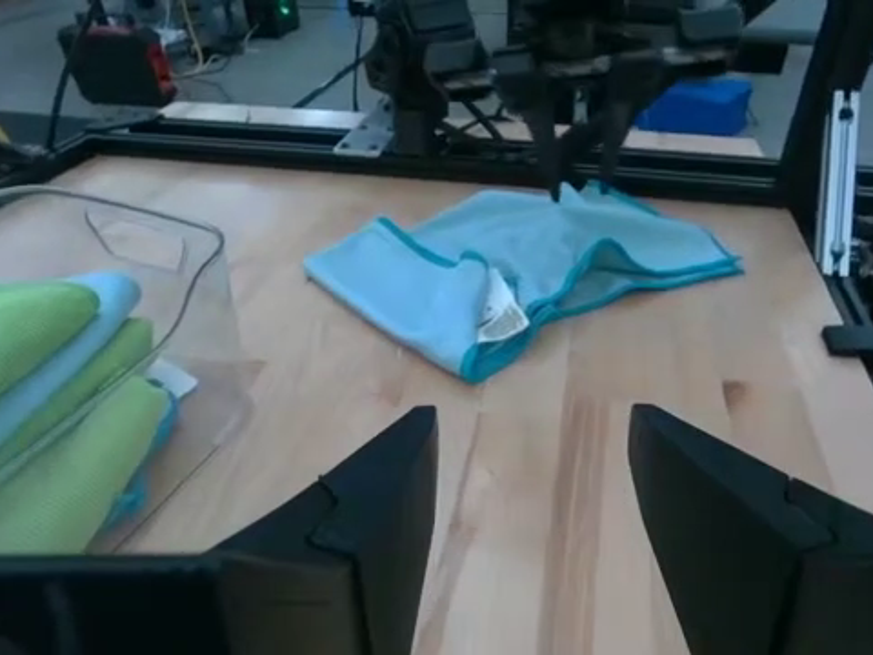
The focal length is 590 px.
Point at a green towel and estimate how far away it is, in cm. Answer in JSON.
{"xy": [39, 517], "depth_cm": 24.2}
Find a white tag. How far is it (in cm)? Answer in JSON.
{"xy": [504, 319], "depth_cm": 37.3}
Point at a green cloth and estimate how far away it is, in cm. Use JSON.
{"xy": [128, 346], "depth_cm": 30.3}
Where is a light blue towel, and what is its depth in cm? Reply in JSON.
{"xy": [561, 255], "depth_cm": 43.2}
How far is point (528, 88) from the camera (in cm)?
34.5
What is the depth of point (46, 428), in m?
0.26
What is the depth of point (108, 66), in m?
3.04
